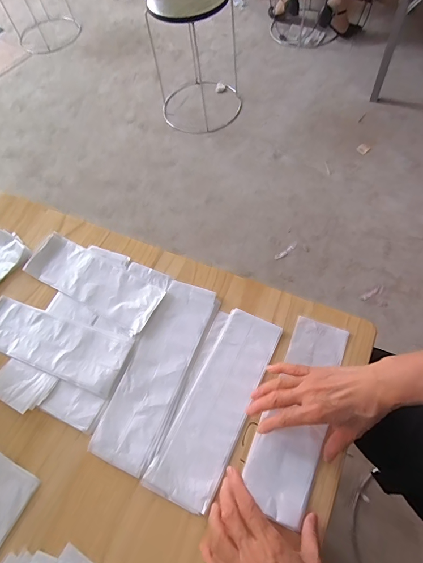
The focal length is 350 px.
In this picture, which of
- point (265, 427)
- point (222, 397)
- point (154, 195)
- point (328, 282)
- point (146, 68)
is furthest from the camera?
point (146, 68)

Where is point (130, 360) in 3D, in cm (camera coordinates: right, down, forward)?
(-11.5, 11.2, 50.0)

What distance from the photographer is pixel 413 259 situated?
3.312 feet

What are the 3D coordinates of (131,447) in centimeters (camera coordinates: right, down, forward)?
(-10.1, 20.9, 44.6)

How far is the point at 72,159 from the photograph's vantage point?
1.297 meters

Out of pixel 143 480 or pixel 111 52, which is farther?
pixel 111 52

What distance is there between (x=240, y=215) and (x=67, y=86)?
1067mm

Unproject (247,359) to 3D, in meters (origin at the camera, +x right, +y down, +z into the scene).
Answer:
(0.050, 0.109, 0.487)

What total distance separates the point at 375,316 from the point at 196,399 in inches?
28.84

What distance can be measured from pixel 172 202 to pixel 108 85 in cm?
72.7

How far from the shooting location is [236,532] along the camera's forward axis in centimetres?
35.7

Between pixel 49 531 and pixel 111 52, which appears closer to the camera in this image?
pixel 49 531

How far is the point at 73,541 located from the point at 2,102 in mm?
1619

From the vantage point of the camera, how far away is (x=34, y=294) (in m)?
0.564

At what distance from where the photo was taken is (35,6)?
1727 mm

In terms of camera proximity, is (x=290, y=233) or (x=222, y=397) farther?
(x=290, y=233)

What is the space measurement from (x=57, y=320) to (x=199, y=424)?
0.876 ft

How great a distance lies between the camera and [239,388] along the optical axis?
47.2cm

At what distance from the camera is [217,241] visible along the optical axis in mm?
1169

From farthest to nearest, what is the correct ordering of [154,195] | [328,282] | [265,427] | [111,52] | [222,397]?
1. [111,52]
2. [154,195]
3. [328,282]
4. [222,397]
5. [265,427]

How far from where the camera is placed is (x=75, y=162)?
51.18 inches

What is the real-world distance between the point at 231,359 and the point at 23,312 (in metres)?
0.335

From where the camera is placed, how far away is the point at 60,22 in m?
1.742
